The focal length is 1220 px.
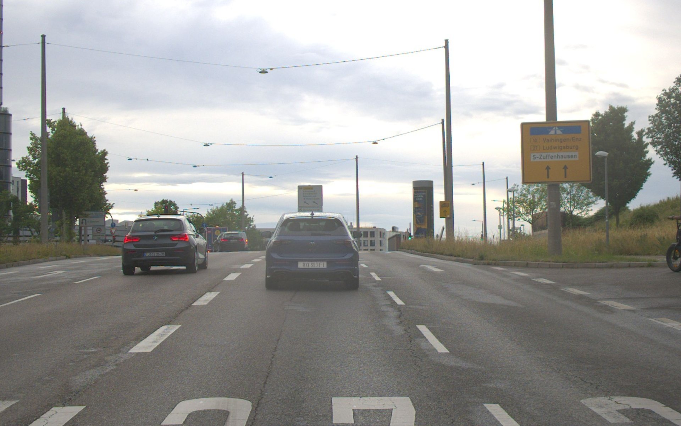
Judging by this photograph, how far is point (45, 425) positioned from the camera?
8.55 m

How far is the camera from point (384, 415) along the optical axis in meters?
8.98

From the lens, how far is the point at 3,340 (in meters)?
14.4

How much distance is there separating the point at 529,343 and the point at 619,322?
285 centimetres

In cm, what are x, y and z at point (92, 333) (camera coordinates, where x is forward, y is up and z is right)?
(1503, -154, -304)

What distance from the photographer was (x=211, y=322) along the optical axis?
16.2m

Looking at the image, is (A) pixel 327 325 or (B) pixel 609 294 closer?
(A) pixel 327 325

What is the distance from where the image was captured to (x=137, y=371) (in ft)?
37.5

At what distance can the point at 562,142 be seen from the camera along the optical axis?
116 ft

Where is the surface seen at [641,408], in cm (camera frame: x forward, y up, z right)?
(930, -151, 232)

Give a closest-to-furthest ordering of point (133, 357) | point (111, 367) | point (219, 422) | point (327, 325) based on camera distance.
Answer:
point (219, 422) → point (111, 367) → point (133, 357) → point (327, 325)

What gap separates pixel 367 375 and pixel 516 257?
73.3ft

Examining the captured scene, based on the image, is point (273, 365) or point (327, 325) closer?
point (273, 365)

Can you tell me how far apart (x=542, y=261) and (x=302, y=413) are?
22700 mm

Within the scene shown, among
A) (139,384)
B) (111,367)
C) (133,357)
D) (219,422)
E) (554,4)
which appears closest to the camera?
(219,422)

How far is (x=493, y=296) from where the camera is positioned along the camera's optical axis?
68.7 feet

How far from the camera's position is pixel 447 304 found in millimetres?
19266

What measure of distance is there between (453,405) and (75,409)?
9.59ft

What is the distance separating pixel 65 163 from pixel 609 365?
68033 mm

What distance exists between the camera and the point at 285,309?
18.4m

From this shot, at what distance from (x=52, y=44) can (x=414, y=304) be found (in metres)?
50.8

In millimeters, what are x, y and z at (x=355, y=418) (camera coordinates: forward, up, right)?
(8938, -1531, 126)

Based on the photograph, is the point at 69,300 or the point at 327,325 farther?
the point at 69,300
